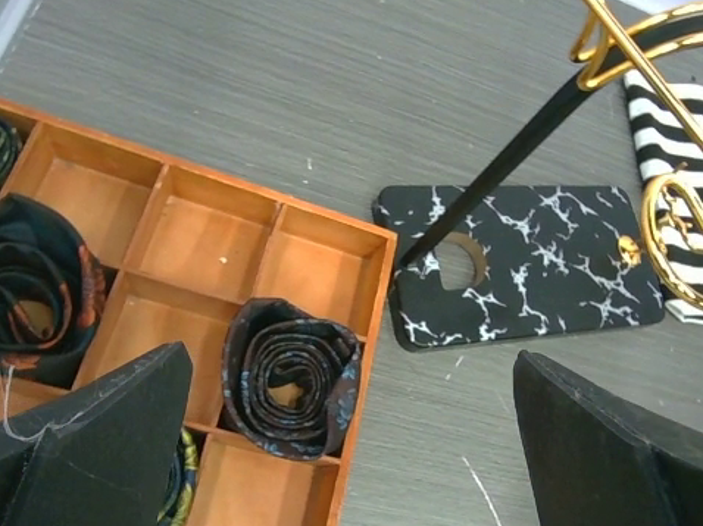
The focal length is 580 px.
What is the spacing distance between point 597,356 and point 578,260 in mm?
86

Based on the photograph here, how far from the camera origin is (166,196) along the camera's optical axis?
1.397 ft

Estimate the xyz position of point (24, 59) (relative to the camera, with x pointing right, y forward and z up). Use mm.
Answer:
(-253, 454, 157)

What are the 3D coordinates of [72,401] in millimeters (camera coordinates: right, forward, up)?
(-49, 101, -25)

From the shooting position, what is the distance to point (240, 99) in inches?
19.52

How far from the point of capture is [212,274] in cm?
42.8

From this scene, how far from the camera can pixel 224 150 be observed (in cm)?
47.3

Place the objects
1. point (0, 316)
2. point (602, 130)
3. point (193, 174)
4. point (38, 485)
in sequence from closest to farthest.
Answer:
point (38, 485), point (0, 316), point (193, 174), point (602, 130)

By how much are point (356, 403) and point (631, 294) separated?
0.971 feet

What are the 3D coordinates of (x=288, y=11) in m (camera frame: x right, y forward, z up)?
(-0.058, 0.548, 0.234)

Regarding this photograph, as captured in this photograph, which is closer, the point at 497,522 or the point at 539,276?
the point at 497,522

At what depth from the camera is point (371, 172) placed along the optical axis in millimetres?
506

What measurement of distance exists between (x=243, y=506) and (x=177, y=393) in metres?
0.27

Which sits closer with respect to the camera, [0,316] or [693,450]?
[693,450]

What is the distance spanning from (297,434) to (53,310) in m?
0.16

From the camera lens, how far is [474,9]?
0.62m

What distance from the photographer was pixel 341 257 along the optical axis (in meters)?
0.46

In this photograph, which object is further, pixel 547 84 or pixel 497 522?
pixel 547 84

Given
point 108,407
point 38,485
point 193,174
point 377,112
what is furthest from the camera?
point 377,112

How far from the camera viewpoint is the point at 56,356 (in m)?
0.32

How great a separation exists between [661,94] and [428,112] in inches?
14.21

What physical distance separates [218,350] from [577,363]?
304 millimetres

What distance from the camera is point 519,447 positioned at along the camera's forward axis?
0.45 meters
